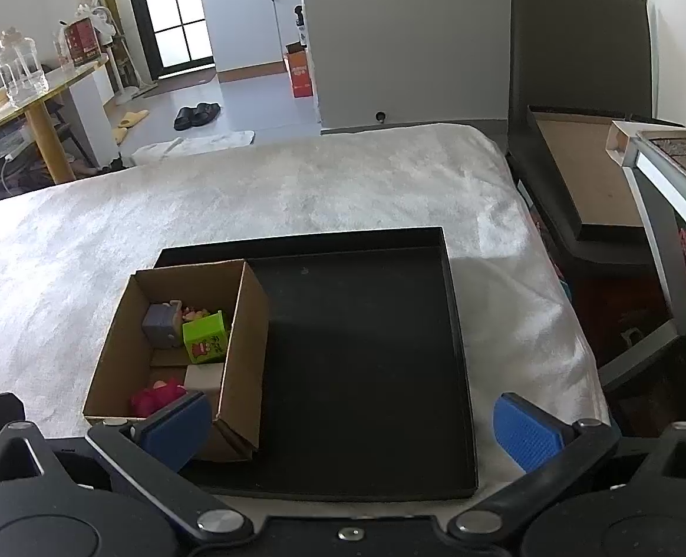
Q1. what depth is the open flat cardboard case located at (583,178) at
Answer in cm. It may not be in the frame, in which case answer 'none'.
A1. About 64.6cm

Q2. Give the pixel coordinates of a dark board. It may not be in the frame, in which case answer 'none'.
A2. (363,363)

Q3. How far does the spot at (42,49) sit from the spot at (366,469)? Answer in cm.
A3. About 207.3cm

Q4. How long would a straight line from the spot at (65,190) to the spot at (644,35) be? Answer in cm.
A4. About 141.2cm

